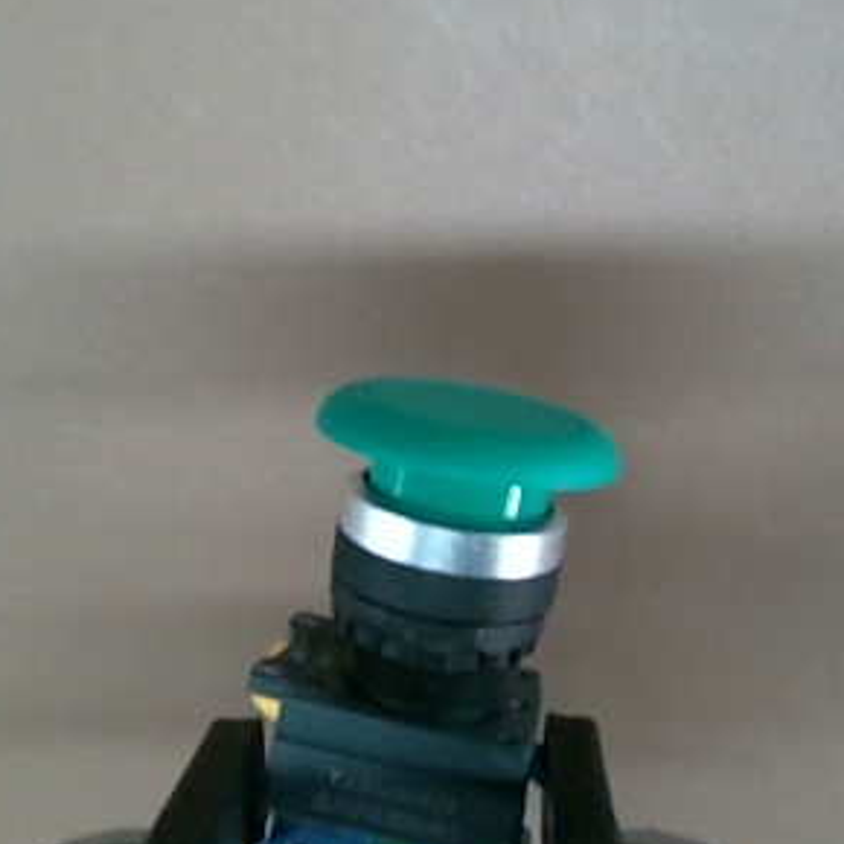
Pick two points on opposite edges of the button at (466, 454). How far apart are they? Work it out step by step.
True size: about 4.0 cm
Endpoints: (320, 430), (616, 480)
Size in the image = sqrt((616 - 320)^2 + (480 - 430)^2) = 300 px
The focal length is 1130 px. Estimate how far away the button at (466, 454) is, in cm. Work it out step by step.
Distance from the camera = focal length * true size / size in the image = 1130 * 4.0 / 300 = 15.1 cm
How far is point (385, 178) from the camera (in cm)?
22.2
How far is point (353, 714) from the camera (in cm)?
13.9
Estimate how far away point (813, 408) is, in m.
0.22
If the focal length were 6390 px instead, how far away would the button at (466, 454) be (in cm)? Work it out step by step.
Distance from the camera = focal length * true size / size in the image = 6390 * 4.0 / 300 = 85.2 cm
